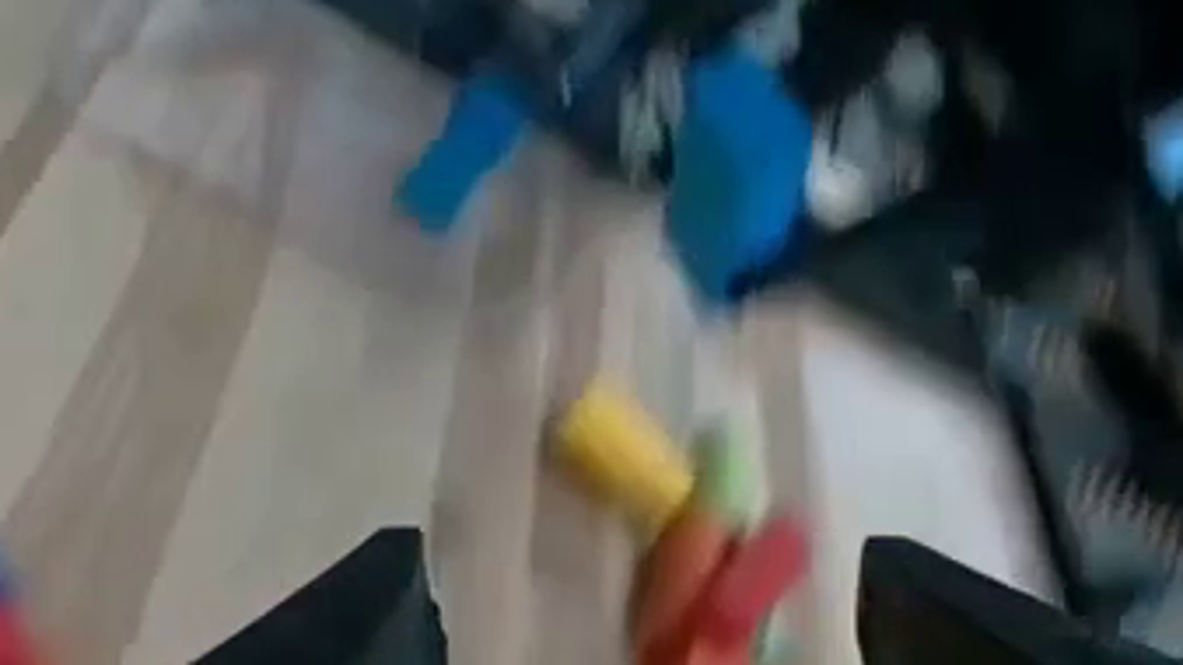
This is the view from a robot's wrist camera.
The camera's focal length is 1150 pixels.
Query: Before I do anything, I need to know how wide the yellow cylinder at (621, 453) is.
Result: Maybe 0.042 metres.
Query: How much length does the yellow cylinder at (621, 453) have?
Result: About 0.065 metres.
